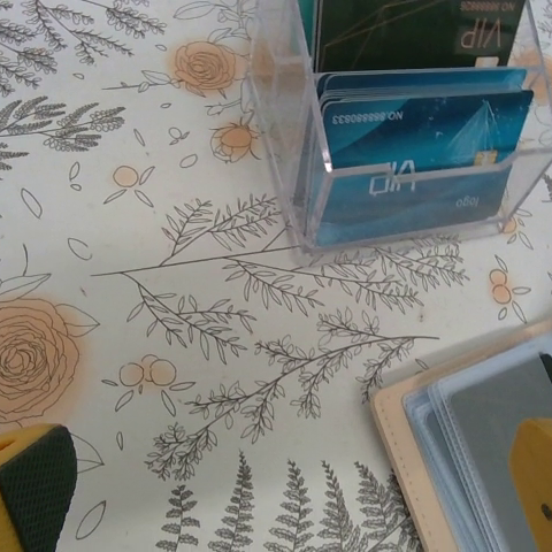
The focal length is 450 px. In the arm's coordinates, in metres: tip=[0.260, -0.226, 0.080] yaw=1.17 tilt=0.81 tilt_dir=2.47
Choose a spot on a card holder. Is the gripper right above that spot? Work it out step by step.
Card holder: pixel (493, 426)
Spot straight below the gripper: (238, 440)
Error right in the picture ≈ 0.097 m
Error up in the picture ≈ 0.003 m
Picture right, in the arm's axes = (cos(yaw), sin(yaw)) = (cos(1.17), sin(1.17)) = (0.390, 0.921)
Picture up, in the arm's axes = (-sin(yaw), cos(yaw)) = (-0.921, 0.390)
Move = error right × picture right + error up × picture up = 0.097 × (0.390, 0.921) + 0.003 × (-0.921, 0.390) = (0.035, 0.091) m
New position = tip + move = (0.260, -0.226) + (0.035, 0.091) = (0.295, -0.135) m
Distance to move = √(0.035² + 0.091²) = 0.097 m
Lined up (within 0.02 m)? 0.097 ≥ 0.02, so no
